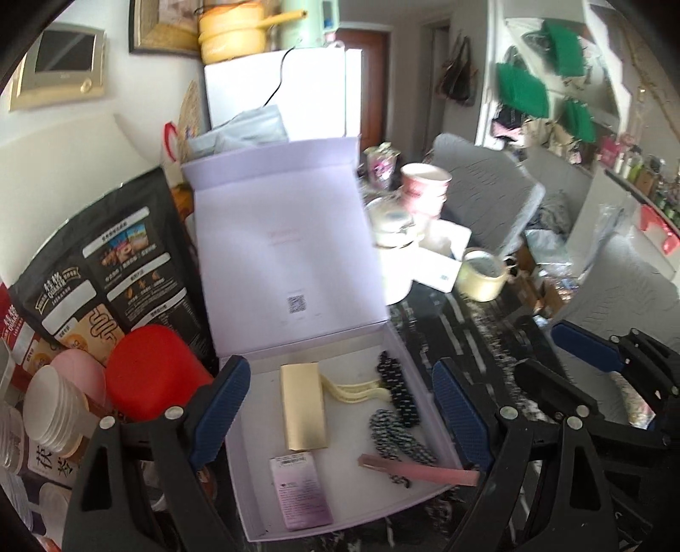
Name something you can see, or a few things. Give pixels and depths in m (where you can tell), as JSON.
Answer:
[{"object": "box lid", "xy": [289, 255], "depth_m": 0.313}, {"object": "lavender box", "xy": [251, 480], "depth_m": 0.228}, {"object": "green bags", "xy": [523, 87]}]

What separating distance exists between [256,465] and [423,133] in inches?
132.01

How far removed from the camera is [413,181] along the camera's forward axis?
403mm

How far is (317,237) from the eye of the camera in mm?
321

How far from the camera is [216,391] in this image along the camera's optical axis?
3.08 inches

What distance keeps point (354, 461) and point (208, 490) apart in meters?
0.174

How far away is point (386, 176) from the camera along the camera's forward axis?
679 millimetres

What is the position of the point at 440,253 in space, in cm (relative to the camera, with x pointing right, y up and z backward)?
(17.5, 5.9, -42.3)

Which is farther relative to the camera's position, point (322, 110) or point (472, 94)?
point (472, 94)

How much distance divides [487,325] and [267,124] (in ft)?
1.702

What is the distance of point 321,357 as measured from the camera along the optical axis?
0.344m

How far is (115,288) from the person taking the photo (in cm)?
19.7

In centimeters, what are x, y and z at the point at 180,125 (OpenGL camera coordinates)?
(-27.7, 28.3, -32.7)

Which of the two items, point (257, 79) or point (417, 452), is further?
point (257, 79)

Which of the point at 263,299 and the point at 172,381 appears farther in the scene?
the point at 263,299

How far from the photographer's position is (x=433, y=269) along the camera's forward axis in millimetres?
434

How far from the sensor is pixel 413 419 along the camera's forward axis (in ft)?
0.886

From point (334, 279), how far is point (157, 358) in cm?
22.0
